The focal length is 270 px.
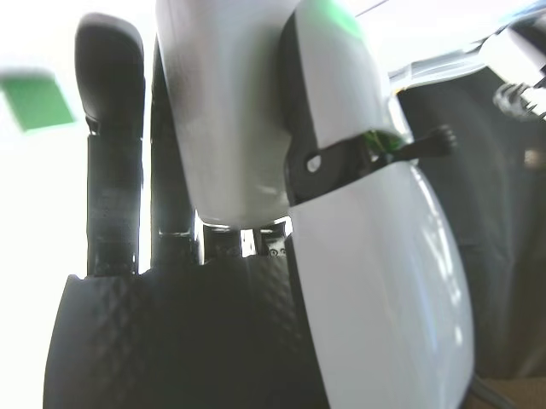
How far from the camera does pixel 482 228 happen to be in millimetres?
742

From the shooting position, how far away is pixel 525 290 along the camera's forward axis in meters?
0.76

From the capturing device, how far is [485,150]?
2.245 feet

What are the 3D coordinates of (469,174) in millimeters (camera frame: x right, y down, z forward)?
(525, -103, 714)

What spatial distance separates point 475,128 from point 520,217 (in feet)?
0.91

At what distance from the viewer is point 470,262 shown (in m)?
0.76

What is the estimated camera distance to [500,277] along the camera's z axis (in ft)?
2.53

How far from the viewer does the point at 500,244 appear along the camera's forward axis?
745 millimetres

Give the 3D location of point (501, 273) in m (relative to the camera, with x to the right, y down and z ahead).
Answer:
(0.665, 0.182, 0.769)

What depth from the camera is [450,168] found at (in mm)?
716

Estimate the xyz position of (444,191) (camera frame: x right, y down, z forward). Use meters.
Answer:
(0.464, -0.058, 0.733)

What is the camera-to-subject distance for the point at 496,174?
2.272ft

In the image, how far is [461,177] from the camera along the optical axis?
71.9 centimetres
